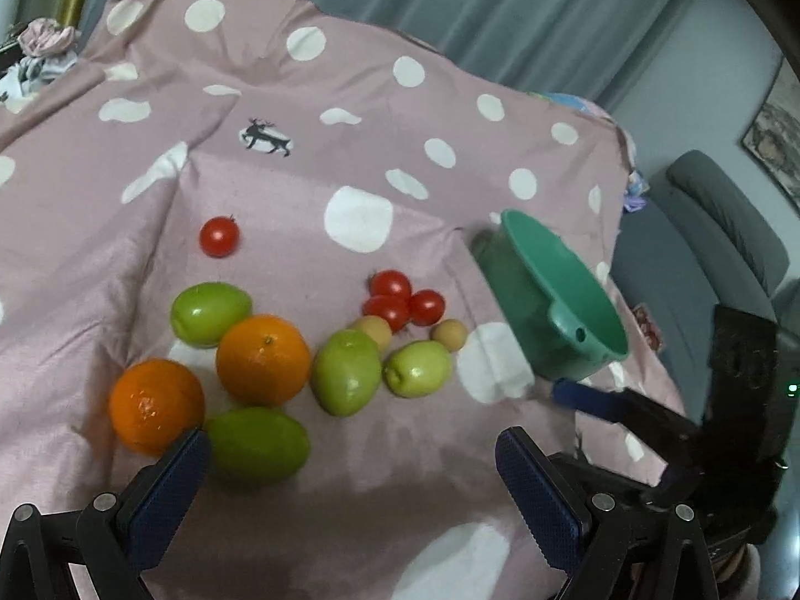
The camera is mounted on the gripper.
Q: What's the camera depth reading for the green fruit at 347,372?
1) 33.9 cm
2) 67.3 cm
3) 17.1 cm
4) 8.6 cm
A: 3)
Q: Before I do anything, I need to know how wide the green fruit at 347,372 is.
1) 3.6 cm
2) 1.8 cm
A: 1)
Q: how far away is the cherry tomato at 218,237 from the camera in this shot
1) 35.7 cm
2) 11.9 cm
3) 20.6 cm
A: 3)
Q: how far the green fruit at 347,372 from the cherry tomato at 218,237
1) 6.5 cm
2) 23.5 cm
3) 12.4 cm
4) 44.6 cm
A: 3)
